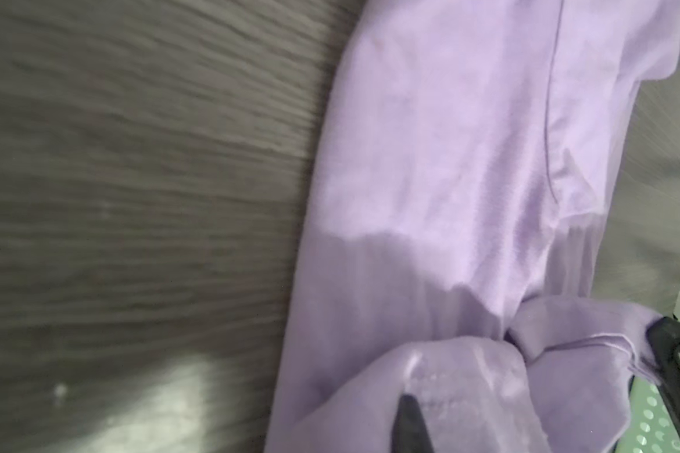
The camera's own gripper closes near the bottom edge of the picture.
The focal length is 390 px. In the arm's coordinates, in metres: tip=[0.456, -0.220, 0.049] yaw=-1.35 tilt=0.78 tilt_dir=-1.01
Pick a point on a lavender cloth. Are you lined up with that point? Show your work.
Lavender cloth: pixel (522, 17)
Going straight down, the gripper lands at: (316, 376)
Offset right in the picture ≈ 0.068 m
Offset up in the picture ≈ 0.096 m
Picture right, in the arm's axes = (cos(yaw), sin(yaw)) = (cos(-1.35), sin(-1.35)) = (0.219, -0.976)
Picture up, in the arm's axes = (-sin(yaw), cos(yaw)) = (0.976, 0.219)
Move = offset right × picture right + offset up × picture up = 0.068 × (0.219, -0.976) + 0.096 × (0.976, 0.219) = (0.109, -0.045) m
Target = tip + move = (0.456, -0.220) + (0.109, -0.045) = (0.565, -0.265) m
Distance to move = √(0.109² + (-0.045)²) = 0.118 m
Lined up (within 0.02 m)? 0.118 ≥ 0.02, so no
